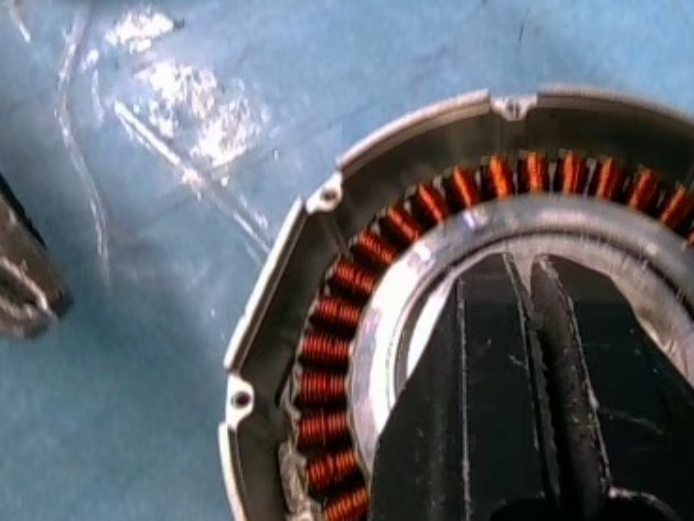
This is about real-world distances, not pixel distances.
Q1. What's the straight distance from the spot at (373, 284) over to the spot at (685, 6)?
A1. roughly 10.4 centimeters

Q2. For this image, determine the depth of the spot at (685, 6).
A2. Its depth is about 15.9 centimeters.

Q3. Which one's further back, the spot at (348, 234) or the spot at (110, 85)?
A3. The spot at (110, 85) is more distant.

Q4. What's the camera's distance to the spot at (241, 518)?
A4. 10.0 centimeters or so.

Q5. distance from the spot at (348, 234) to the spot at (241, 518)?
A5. Around 4.7 centimeters, point to point.

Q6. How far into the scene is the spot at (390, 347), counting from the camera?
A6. 11.4 centimeters, roughly.

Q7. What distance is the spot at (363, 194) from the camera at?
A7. Maybe 12.4 centimeters.

